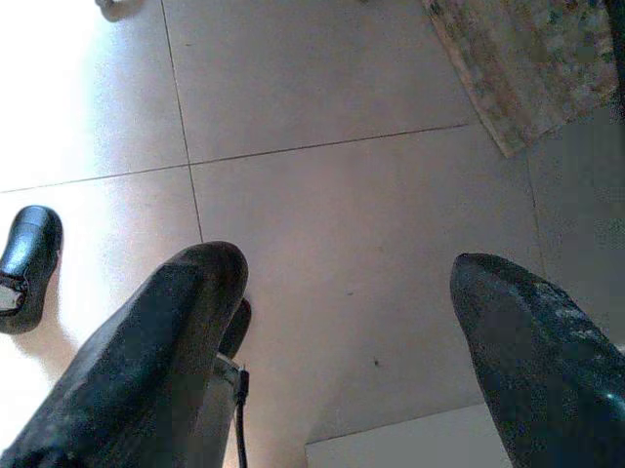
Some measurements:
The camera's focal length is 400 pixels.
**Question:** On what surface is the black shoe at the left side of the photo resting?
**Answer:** The black shoe is resting on the tiled floor.

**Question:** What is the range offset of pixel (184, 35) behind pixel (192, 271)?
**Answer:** around 0.541 metres

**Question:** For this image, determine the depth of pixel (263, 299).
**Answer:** around 0.634 metres

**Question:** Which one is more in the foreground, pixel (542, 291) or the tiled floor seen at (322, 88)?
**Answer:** pixel (542, 291)

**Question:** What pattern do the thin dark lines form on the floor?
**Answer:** A grid of large tiles

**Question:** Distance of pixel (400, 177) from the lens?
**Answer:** around 0.662 metres

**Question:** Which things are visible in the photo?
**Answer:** The photo shows a tiled floor, two dark gripper fingers, a black shoe, a dark cable, a pale flat surface at the bottom edge and a flat, mottled brownish item at the upper right.

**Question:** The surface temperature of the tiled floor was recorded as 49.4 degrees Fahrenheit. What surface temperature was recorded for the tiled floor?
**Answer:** The recorded surface temperature of the tiled floor was 49.4 degrees Fahrenheit.

